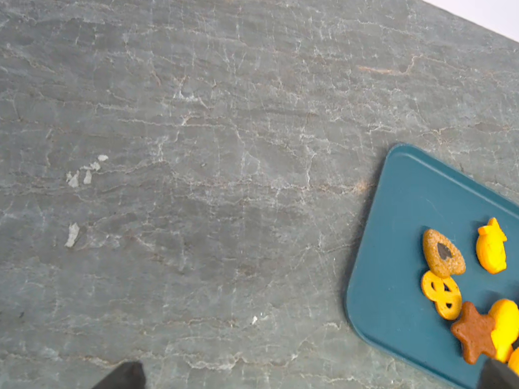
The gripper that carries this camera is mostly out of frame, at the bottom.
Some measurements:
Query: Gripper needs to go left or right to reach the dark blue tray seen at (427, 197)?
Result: right
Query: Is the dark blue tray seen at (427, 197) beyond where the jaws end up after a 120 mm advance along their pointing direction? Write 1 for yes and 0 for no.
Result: 1
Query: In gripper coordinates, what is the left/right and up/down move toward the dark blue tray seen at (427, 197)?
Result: right 142 mm; down 91 mm
